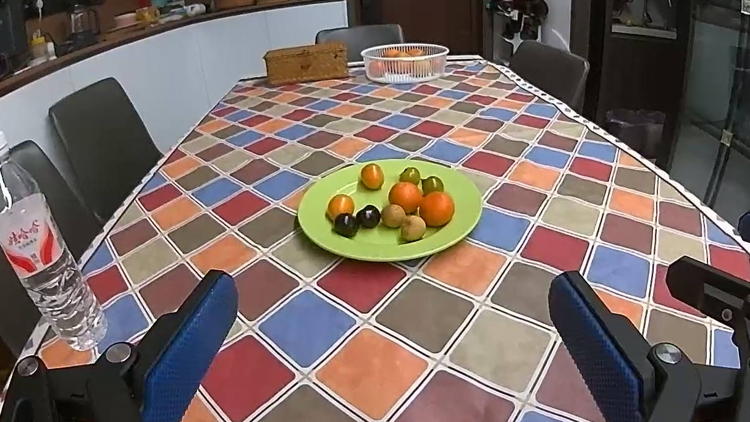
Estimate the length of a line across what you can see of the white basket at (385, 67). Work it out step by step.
Real size ~ 23.6 cm
Edges: (364, 63), (445, 63)
Size in pixels = 445 - 364 = 81 px
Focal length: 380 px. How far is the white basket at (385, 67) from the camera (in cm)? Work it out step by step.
Depth = focal length * real size / size in pixels = 380 * 23.6 / 81 = 110.7 cm
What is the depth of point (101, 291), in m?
0.332
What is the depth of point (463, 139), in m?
0.668
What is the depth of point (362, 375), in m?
0.263
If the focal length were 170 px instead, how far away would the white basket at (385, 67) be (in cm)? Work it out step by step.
Depth = focal length * real size / size in pixels = 170 * 23.6 / 81 = 49.5 cm
